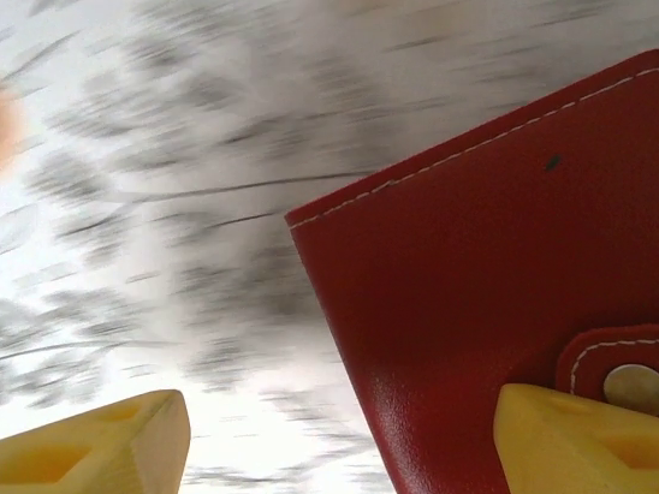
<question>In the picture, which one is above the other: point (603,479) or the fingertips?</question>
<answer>the fingertips</answer>
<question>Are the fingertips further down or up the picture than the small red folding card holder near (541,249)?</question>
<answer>down</answer>
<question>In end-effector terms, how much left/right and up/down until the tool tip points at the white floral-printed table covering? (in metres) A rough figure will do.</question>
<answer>left by 0.03 / up by 0.06</answer>
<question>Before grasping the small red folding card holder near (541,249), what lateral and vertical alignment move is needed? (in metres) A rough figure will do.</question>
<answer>right by 0.03 / up by 0.03</answer>
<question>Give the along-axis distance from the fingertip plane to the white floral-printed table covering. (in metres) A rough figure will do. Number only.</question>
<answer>0.05</answer>
